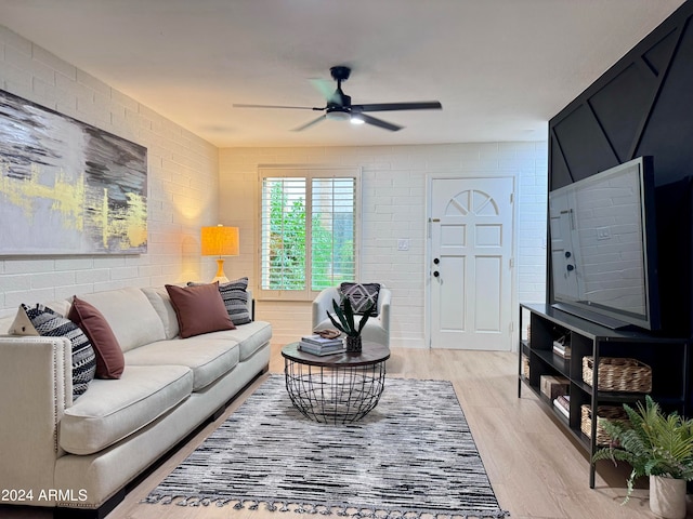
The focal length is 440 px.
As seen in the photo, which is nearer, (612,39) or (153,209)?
(612,39)

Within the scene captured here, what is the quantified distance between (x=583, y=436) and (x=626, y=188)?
1367mm

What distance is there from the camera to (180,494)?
6.89 ft

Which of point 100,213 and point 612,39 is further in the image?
point 100,213

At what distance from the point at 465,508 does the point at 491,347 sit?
340 centimetres

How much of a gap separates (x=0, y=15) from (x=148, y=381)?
2094 millimetres

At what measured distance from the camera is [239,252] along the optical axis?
5.61m

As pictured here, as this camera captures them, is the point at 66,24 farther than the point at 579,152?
No

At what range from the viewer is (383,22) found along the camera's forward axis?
2.37m

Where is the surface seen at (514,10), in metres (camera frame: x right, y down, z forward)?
(0.85, -1.27, 2.24)

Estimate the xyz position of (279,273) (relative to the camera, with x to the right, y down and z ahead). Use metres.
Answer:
(-0.83, 0.17, 5.49)

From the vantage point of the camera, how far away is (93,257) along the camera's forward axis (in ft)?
10.7

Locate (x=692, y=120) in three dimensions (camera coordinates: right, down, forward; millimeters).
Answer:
(1689, -679, 2156)

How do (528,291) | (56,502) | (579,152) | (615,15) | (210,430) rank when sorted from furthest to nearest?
(528,291)
(579,152)
(210,430)
(615,15)
(56,502)

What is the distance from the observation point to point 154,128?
4.03 meters

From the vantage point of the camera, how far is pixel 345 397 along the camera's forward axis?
3504mm

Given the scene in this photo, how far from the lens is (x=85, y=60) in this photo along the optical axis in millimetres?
2908

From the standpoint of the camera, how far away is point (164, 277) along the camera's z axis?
4.23 metres

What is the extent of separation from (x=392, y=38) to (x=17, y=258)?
8.35ft

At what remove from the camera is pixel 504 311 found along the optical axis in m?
5.18

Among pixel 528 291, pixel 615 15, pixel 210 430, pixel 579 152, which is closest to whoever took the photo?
pixel 615 15

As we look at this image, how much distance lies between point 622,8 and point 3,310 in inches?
145

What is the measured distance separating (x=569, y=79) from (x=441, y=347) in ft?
10.5
